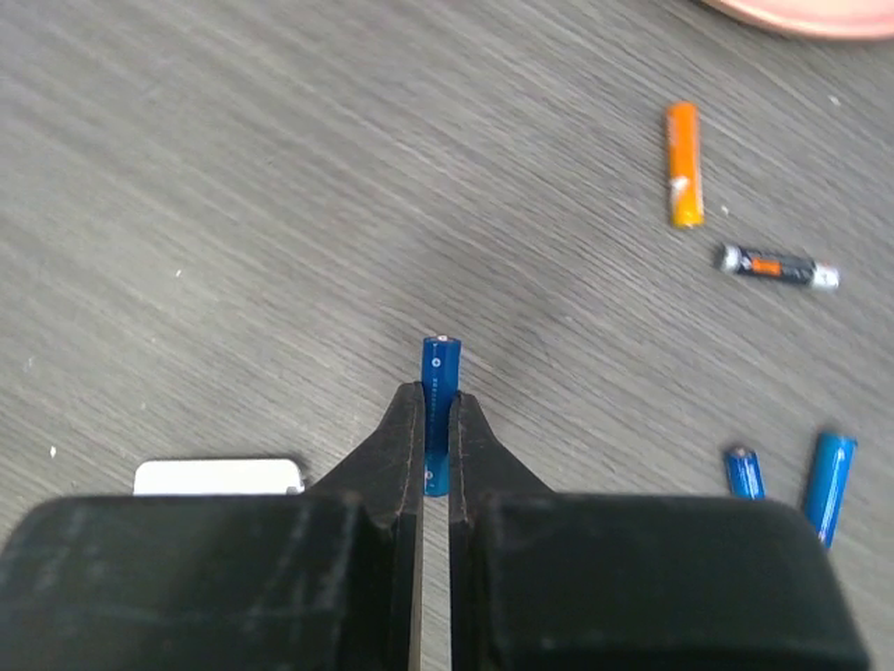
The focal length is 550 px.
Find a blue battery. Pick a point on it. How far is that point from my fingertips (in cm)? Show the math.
Where the fingertips would meet: pixel (438, 401), depth ≈ 14.9 cm
Blue battery: pixel (442, 350), depth ≈ 14.2 cm
Ahead = object depth − fingertip depth = 14.2 − 14.9 = -0.7 cm
Right of the fingertips ≈ 0.1 cm
Down from the fingertips ≈ -1.4 cm
Distance = √(ahead² + right² + down²) = √((-0.7)² + 0.1² + (-1.4)²) = 1.6 cm
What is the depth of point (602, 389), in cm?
19.9
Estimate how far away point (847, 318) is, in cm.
20.2
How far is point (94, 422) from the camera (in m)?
0.19
